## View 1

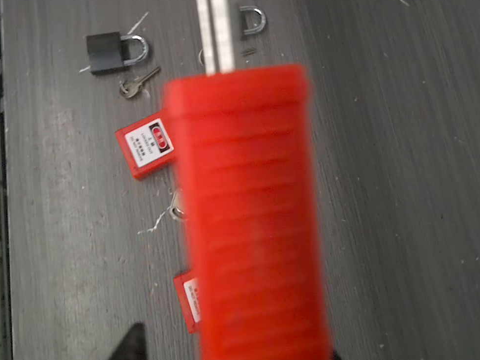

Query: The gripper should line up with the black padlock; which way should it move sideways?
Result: left
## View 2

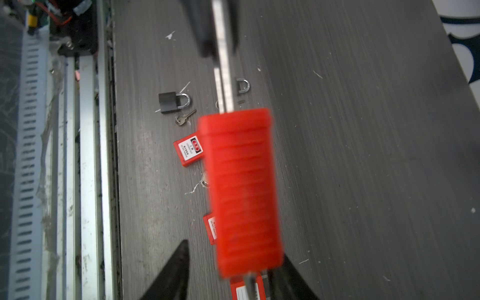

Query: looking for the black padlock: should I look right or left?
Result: left
